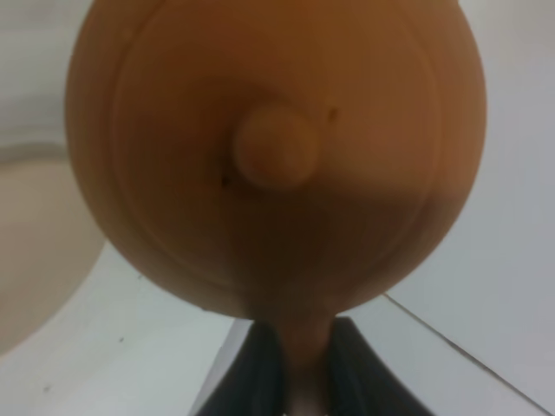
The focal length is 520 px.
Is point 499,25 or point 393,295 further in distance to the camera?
point 393,295

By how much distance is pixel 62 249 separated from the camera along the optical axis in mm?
244

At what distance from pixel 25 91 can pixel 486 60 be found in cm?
35.2

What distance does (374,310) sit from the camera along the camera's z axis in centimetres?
52.8

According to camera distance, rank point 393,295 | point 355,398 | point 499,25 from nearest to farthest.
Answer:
point 355,398 → point 499,25 → point 393,295

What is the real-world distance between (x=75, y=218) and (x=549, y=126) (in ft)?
1.134

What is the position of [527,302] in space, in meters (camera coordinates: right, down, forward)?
(0.211, 0.076, 0.442)

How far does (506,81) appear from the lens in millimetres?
406

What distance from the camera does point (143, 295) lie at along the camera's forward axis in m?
0.359

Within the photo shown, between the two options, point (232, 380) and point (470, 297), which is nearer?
point (232, 380)

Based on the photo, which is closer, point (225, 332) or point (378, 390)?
point (378, 390)

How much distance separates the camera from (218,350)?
2.137 feet

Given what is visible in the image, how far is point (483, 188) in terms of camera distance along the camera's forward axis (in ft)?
1.440

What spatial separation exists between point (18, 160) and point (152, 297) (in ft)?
0.664

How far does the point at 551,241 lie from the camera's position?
0.421 meters

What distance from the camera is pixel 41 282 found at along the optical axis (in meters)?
0.246

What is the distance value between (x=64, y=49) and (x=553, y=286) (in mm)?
407

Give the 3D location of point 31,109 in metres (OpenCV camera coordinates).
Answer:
(-0.081, -0.034, 0.176)

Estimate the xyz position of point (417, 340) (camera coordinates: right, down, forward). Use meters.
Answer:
(0.137, 0.124, 0.508)

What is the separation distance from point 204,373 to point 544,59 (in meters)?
0.507

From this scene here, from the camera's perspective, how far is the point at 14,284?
230 millimetres

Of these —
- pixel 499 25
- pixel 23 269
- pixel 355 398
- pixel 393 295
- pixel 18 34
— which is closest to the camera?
pixel 355 398

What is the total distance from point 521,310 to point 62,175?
38.8 cm
